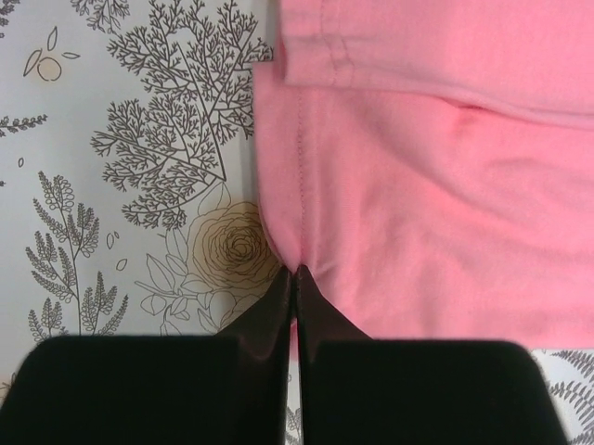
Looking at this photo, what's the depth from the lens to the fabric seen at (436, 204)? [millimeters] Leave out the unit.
151
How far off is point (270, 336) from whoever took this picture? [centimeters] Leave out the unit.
8
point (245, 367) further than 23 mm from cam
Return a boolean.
True
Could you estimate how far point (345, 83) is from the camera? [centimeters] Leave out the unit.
13
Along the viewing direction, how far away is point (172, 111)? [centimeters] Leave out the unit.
13
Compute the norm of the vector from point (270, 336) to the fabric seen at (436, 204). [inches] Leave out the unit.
4
